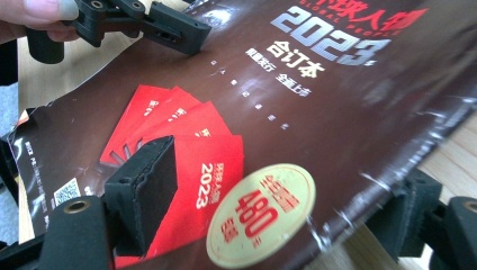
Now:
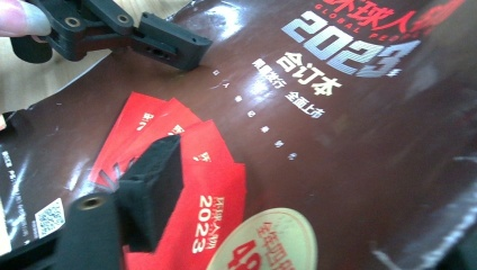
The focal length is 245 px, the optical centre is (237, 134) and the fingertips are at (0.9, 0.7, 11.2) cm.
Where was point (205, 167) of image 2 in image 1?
[205, 141]
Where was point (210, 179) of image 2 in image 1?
[211, 150]
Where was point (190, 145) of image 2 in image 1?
[192, 124]
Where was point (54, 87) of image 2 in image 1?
[71, 85]
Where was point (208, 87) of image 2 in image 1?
[207, 74]
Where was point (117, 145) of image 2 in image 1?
[126, 130]
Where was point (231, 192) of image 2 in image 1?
[230, 158]
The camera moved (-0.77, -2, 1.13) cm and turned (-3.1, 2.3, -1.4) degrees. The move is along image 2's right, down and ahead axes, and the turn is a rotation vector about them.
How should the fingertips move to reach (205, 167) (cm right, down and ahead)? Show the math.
In image 1: (205, 141)
Lens distortion: small
Corrected for the turn = (205, 141) rotated by (3.1, -2.3, 1.4) degrees = (195, 127)
Shift in y = 127 - 167 = -40 px
Pixels from centre = 127 - 134 = -7 px
Depth = (focal length * move down - pixels from centre * move ahead) / shift = (245 * (-2) - (-7) * 1.13) / (-40) = (-490 - (-7.91)) / (-40) = -482.09 / (-40) = 12.1 cm
Right of the camera = (x - centre x) * depth / focal length = (205 - 237) * 12.1 / 245 = -1.6 cm
Down from the camera = (y - centre y) * depth / focal length = (167 - 134) * 12.1 / 245 = 1.6 cm
From the fingertips = (right, down, depth) - fingertips = (-1.6, 1.6, 12.1) - (0.9, 0.7, 11.2) = (-2.5, 0.9, 0.9) cm
Would closing now pinch that exact spot? maybe
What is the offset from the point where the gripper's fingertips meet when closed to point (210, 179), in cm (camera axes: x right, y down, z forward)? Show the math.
In image 1: (211, 150)
Lens distortion: small
Corrected for the turn = (211, 150) rotated by (3.1, -2.3, 1.4) degrees = (201, 136)
Shift in y = 136 - 179 = -43 px
Pixels from centre = 136 - 134 = 2 px
Depth = (focal length * move down - pixels from centre * move ahead) / shift = (245 * (-2) - 2 * 1.13) / (-43) = (-490 - 2.26) / (-43) = -492.26 / (-43) = 11.4 cm
Right of the camera = (x - centre x) * depth / focal length = (210 - 237) * 11.4 / 245 = -1.3 cm
Down from the camera = (y - centre y) * depth / focal length = (179 - 134) * 11.4 / 245 = 2.1 cm
From the fingertips = (right, down, depth) - fingertips = (-1.3, 2.1, 11.4) - (0.9, 0.7, 11.2) = (-2.2, 1.4, 0.2) cm
Would closing now pinch that exact spot? maybe
